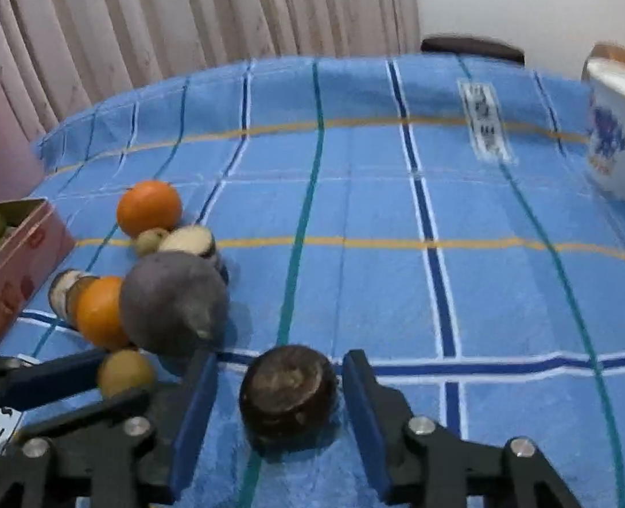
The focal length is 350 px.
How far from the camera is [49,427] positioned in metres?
0.077

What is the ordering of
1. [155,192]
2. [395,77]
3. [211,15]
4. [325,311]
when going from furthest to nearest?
[211,15] > [395,77] > [155,192] > [325,311]

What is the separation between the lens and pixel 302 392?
0.111 metres

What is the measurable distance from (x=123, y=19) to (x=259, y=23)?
0.533m

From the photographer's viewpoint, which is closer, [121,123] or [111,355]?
[111,355]

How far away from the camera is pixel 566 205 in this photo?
0.677ft

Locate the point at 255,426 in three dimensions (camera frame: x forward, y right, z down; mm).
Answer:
(109, -19, 59)

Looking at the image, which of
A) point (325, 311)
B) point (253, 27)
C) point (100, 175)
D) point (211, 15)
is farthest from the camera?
point (253, 27)

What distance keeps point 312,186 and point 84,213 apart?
0.217 meters

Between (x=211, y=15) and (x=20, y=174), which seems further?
(x=211, y=15)

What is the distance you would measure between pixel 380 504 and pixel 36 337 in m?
0.220

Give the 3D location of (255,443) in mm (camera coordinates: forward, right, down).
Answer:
(121, -21, 73)

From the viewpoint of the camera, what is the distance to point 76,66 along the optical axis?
778 mm

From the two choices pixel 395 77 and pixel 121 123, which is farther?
pixel 121 123

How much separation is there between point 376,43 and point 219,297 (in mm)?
2149

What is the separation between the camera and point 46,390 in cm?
10.3

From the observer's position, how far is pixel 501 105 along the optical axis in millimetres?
273

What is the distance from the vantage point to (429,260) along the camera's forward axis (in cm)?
18.2

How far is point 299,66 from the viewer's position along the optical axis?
32.4cm

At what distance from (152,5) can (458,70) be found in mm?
1167

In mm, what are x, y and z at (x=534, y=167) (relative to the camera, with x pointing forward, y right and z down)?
(245, 187, -73)

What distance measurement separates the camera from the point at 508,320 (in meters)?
0.145

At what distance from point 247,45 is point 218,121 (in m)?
1.129
